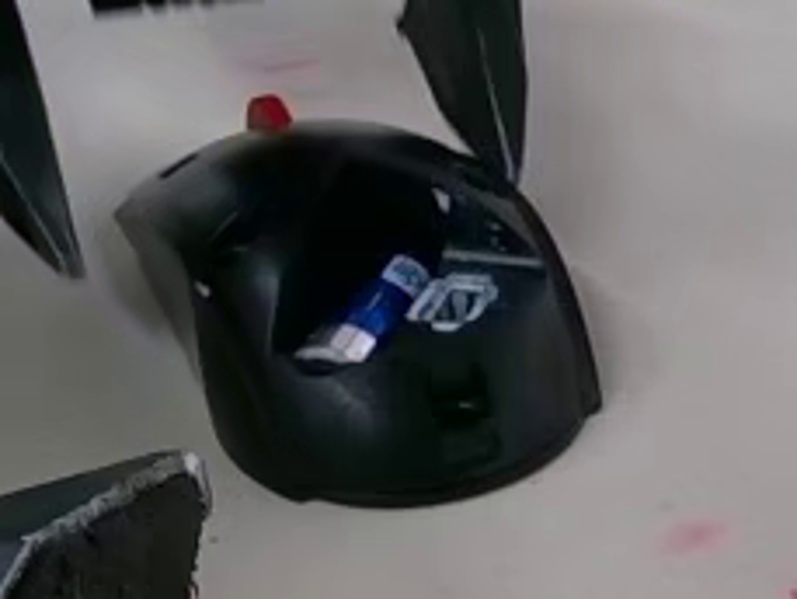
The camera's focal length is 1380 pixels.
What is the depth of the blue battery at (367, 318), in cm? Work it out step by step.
Actual size ≈ 2.3 cm
Opposite edges: (319, 365), (423, 266)
Size in pixels = √((423 − 319)² + (365 − 266)²) = 144 px
Depth = focal length × actual size ÷ size in pixels = 1380 × 2.3 ÷ 144 = 22.0 cm
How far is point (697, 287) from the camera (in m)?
0.256
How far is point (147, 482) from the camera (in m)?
0.090
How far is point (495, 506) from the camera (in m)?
0.202
